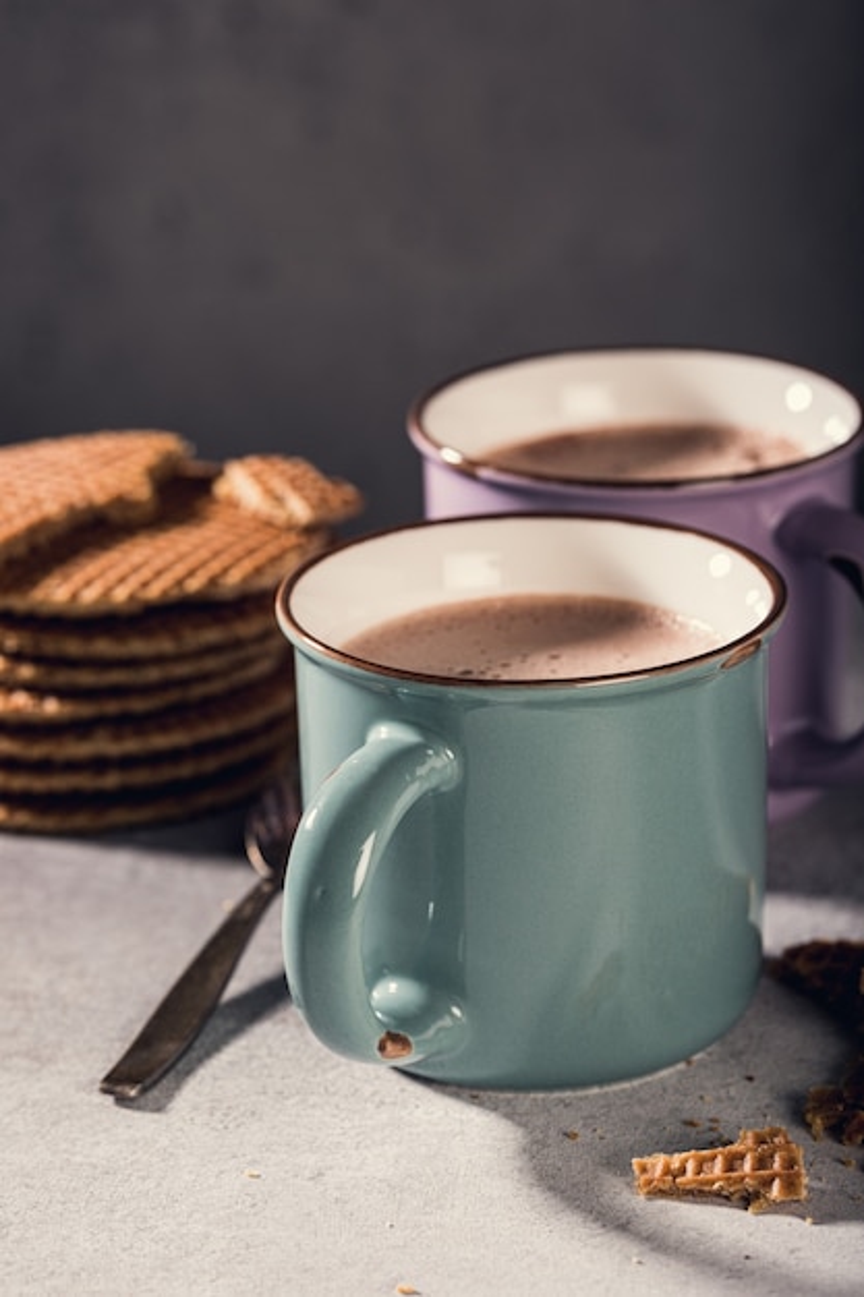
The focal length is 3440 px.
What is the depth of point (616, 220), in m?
0.828
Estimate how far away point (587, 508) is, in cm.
65.7
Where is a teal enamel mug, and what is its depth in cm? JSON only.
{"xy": [527, 796], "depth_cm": 57.4}
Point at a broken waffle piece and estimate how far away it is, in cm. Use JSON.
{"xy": [730, 1171], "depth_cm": 56.8}
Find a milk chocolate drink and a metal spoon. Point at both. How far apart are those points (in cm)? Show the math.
Milk chocolate drink: pixel (535, 637), depth ≈ 62.5 cm
Metal spoon: pixel (216, 952), depth ≈ 64.4 cm
Gap across the image ≈ 8.4 cm
Depth gap = 64.4 − 62.5 = 1.9 cm
Total distance = √(gap across the image² + depth gap²) = √(8.4² + 1.9²) = 8.6 cm
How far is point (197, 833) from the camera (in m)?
0.705
